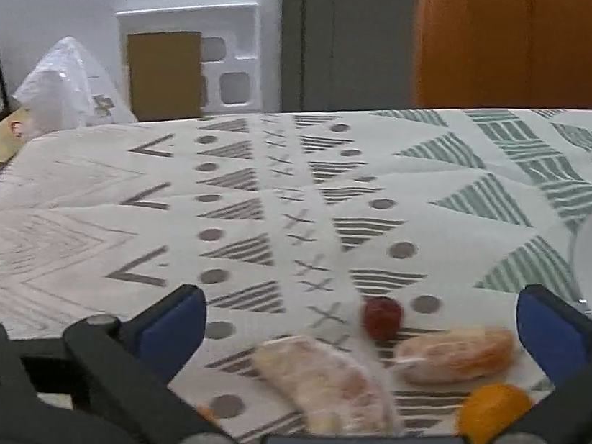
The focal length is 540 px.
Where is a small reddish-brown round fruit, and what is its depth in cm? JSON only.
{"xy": [379, 312], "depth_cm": 28.8}
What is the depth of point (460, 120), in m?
0.54
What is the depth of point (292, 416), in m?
0.24
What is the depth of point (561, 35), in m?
0.83
